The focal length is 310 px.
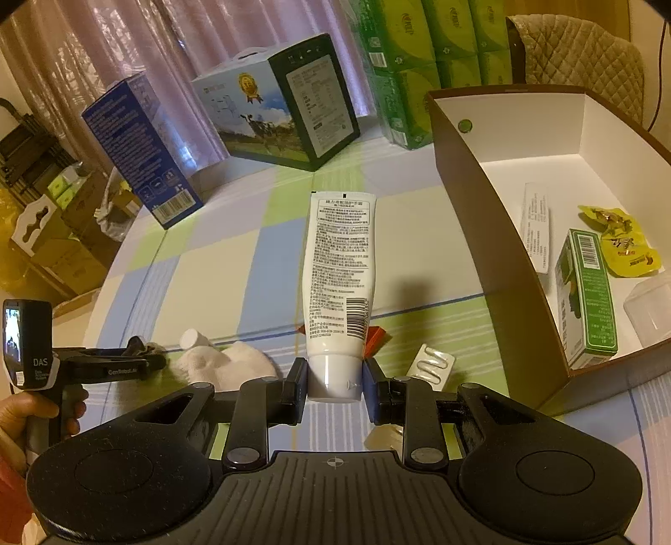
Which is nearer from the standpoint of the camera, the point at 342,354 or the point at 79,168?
the point at 342,354

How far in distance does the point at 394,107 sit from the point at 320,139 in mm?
126

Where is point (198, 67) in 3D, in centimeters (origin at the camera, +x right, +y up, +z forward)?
(-60.2, 98.2, 103.3)

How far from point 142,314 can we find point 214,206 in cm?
22.7

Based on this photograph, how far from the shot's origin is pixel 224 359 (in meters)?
0.28

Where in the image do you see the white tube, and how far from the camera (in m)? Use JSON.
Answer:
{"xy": [340, 285], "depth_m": 0.138}

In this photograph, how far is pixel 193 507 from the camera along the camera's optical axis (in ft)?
0.13

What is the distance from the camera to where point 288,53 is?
33.7cm

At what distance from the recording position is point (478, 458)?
53 mm

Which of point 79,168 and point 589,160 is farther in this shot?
point 79,168

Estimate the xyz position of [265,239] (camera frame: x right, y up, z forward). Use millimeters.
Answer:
(-94, 69, 415)

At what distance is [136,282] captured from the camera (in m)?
0.46

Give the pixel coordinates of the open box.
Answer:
(470, 201)

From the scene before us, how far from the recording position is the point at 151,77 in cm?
104.0

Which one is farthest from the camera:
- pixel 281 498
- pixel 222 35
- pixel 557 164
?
pixel 222 35

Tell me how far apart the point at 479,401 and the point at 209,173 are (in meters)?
0.68

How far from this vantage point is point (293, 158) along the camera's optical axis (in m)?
0.48

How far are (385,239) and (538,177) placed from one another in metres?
0.23

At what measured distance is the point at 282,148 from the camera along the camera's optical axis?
47.6cm
